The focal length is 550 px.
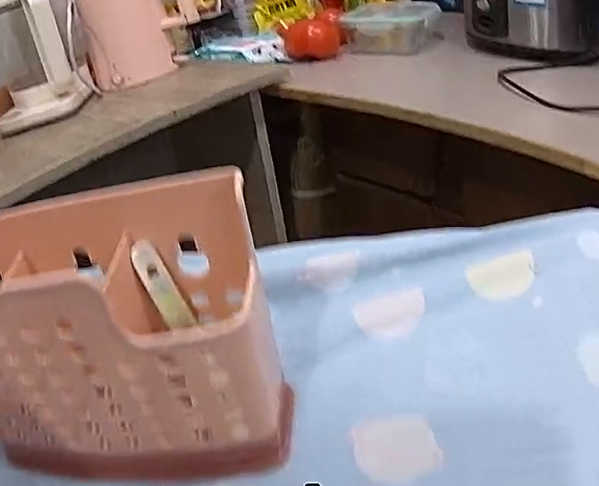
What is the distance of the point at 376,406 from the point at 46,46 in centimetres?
70.8

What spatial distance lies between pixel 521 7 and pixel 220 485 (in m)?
0.80

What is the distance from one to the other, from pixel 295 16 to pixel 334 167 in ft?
0.98

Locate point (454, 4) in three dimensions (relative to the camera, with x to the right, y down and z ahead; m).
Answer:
(0.377, -0.592, 1.223)

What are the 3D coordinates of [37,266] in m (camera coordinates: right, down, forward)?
(-0.140, 0.008, 0.277)

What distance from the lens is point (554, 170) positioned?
0.60 meters

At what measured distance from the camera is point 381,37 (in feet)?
2.84

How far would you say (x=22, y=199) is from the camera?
2.006ft

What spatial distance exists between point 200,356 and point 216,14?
0.93 meters

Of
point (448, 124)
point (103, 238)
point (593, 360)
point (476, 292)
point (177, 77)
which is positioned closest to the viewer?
point (103, 238)

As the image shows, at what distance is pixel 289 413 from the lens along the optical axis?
0.30 metres

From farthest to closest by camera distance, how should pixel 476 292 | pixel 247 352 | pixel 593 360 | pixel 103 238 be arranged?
pixel 476 292 > pixel 593 360 > pixel 103 238 > pixel 247 352

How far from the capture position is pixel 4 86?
2.841 ft

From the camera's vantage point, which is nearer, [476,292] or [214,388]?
[214,388]

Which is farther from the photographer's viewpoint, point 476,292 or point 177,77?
point 177,77

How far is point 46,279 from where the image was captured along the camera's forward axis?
199mm

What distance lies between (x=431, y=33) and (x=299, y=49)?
0.770 feet

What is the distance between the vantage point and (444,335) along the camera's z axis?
1.082 ft

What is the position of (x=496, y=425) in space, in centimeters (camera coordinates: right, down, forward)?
(10.6, 9.1, 26.8)

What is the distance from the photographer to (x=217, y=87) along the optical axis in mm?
751

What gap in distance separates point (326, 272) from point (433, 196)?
0.50 metres

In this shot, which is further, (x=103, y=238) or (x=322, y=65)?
(x=322, y=65)

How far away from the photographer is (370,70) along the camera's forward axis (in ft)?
2.69
